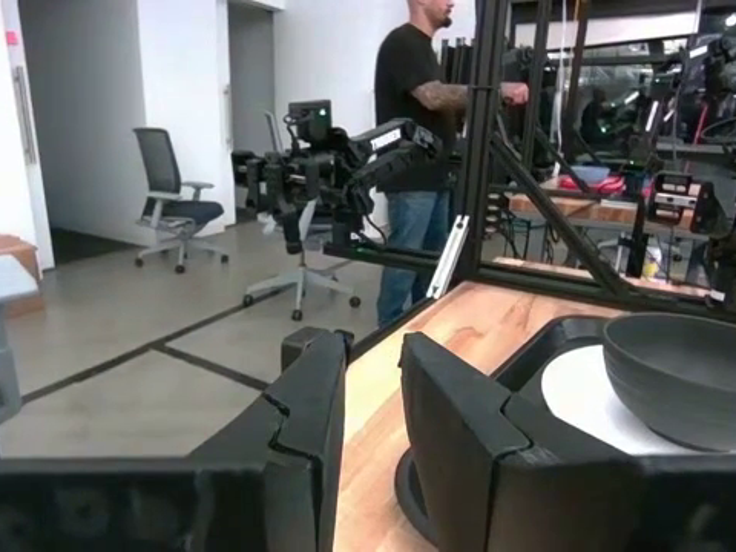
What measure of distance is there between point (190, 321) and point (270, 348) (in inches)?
22.89

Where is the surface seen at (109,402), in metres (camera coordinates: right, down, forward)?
(-1.049, 0.513, 1.954)

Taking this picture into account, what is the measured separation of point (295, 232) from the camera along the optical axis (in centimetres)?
94.6

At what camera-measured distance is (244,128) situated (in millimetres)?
4320

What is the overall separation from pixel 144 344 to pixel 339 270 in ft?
5.064

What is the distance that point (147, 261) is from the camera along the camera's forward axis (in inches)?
148.78

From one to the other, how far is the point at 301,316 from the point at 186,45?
2.300 meters

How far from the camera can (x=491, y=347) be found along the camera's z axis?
59.2 cm

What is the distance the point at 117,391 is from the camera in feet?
6.661

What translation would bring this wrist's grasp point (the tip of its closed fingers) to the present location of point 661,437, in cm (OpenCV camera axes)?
(22.8, 11.0, 29.8)

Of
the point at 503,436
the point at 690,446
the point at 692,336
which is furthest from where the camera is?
the point at 692,336

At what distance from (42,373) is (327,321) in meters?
1.417

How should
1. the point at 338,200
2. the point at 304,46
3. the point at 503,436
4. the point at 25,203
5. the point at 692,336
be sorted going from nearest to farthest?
the point at 503,436, the point at 692,336, the point at 338,200, the point at 25,203, the point at 304,46

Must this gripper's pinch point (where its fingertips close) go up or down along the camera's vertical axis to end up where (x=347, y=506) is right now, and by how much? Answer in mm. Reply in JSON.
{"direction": "down", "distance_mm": 138}

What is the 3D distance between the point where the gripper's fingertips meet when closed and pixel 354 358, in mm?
446

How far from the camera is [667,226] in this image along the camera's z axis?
0.573m

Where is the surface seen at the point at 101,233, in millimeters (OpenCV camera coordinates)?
(-2299, -364, 4153)

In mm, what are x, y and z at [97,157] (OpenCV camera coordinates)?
(-2202, -966, 3900)

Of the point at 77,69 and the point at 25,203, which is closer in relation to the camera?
the point at 25,203

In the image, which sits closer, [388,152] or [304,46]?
[388,152]

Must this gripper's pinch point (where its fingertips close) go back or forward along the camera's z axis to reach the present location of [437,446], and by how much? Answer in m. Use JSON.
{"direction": "back", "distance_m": 0.025}

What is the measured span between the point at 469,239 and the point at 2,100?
3.320 meters

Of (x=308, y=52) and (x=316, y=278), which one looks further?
(x=308, y=52)

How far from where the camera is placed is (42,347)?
2365mm

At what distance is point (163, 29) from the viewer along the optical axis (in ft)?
11.413

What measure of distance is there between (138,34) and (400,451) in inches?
152.56

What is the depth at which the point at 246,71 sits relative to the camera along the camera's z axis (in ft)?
14.013
